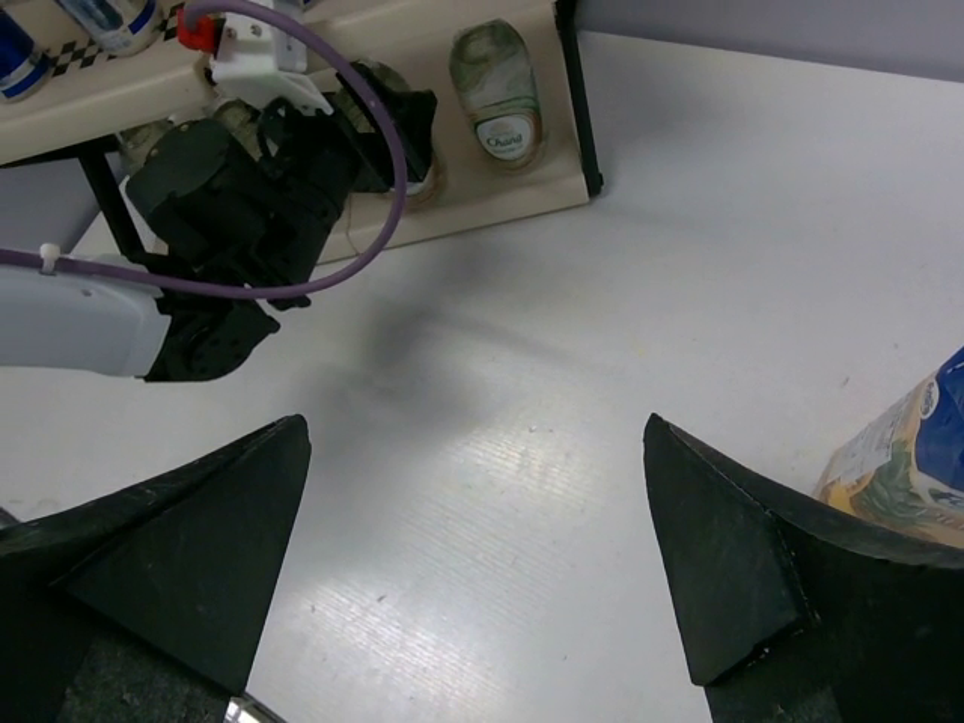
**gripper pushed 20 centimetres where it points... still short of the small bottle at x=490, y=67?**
Yes.

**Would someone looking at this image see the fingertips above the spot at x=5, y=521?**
Yes.

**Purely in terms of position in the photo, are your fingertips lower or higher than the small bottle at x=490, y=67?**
Lower.

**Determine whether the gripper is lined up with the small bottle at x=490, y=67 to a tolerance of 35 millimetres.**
No.

